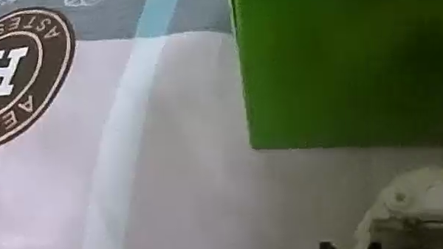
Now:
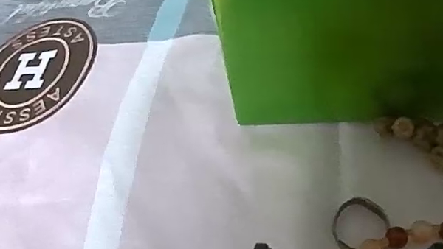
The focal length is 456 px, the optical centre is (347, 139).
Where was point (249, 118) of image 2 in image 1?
[264, 144]
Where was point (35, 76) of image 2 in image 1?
[3, 80]
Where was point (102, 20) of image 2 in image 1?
[80, 10]
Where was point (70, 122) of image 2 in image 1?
[49, 142]
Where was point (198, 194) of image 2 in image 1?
[210, 237]
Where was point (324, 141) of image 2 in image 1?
[352, 167]
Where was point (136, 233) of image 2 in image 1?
out of view
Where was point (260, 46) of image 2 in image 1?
[291, 68]
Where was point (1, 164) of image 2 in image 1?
out of view
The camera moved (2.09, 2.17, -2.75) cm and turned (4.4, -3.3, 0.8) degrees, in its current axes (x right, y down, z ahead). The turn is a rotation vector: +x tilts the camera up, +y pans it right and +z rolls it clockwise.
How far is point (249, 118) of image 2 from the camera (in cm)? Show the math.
Same point in image 1: (264, 144)
Lens distortion: small
With the camera's turn undone = (264, 144) rotated by (-4.4, 3.3, -0.8) degrees = (291, 180)
Parallax in y = 180 - 118 = 62 px
Pixels from centre = 180 - 139 = 41 px
Depth = (focal length × move down - pixels from centre × move ahead) / parallax = (456 × 2.17 - 41 × (-2.75)) / 62 = (989.52 - (-112.75)) / 62 = 1102.27 / 62 = 17.8 cm
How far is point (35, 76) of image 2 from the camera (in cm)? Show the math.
Same point in image 1: (3, 80)
Lens distortion: too large to triangulate
Estimated depth ≈ 19.6 cm
